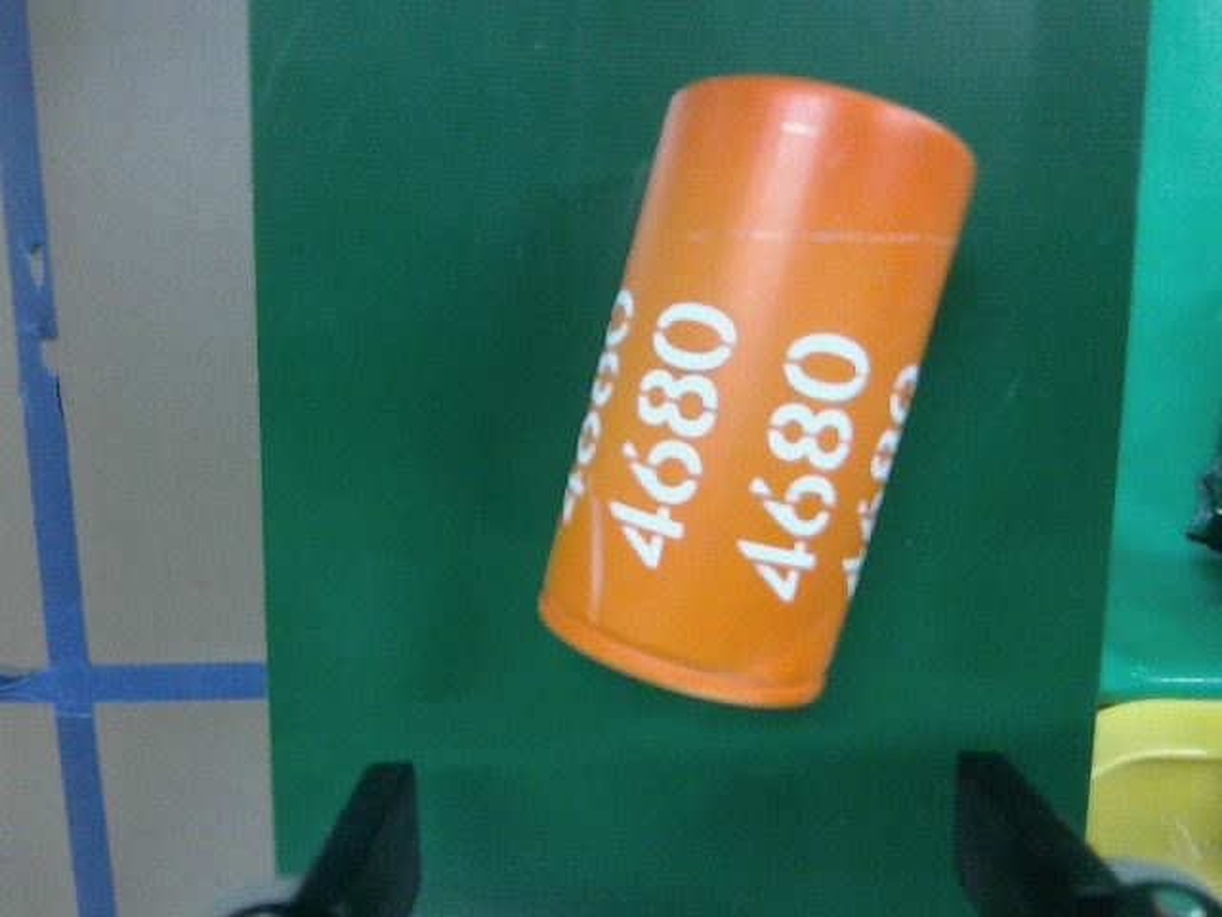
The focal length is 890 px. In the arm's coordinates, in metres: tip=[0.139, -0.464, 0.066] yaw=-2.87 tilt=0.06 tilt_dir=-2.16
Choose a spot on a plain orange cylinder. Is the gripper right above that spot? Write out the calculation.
Plain orange cylinder: pixel (804, 211)
Going straight down, the gripper lands at: (680, 777)
Gap right in the picture ~ 0.014 m
Gap up in the picture ~ 0.093 m
Picture right, in the arm's axes = (cos(yaw), sin(yaw)) = (cos(-2.87), sin(-2.87)) = (-0.963, -0.268)
Picture up, in the arm's axes = (-sin(yaw), cos(yaw)) = (0.268, -0.963)
Move = gap right * picture right + gap up * picture up = 0.014 * (-0.963, -0.268) + 0.093 * (0.268, -0.963) = (0.011, -0.093) m
New position = tip + move = (0.139, -0.464) + (0.011, -0.093) = (0.150, -0.557) m
Distance to move = sqrt(0.011**2 + (-0.093)**2) = 0.094 m
Lined up (within 0.02 m)? 0.094 >= 0.02, so no
